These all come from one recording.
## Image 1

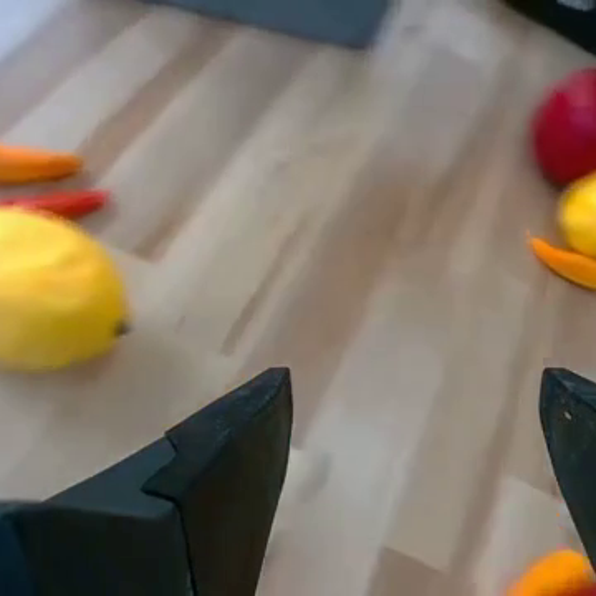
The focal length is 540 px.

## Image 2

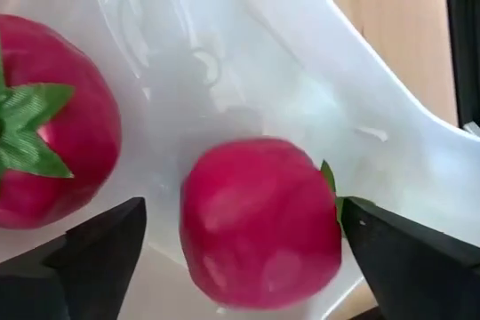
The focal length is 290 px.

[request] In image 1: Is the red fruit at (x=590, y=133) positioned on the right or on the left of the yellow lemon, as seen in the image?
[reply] right
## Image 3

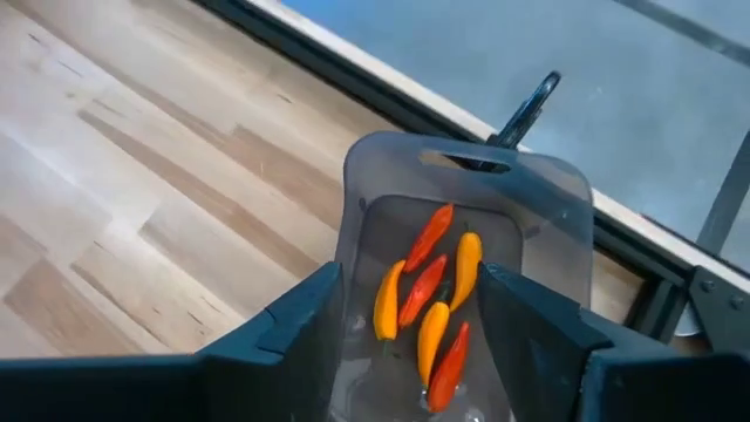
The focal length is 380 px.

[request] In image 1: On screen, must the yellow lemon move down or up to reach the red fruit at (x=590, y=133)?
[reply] up
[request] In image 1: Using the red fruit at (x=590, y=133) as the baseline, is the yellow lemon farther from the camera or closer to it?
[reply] closer
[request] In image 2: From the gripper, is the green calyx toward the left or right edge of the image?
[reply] left
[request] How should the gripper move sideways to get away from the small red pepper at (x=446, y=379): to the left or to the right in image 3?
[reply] left
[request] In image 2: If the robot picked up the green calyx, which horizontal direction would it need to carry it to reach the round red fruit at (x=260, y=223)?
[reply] right
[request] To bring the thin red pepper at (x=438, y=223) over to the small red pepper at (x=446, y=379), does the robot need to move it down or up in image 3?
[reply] down
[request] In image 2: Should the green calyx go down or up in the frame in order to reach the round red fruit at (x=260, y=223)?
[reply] down
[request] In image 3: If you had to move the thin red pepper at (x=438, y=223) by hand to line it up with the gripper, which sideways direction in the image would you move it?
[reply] left
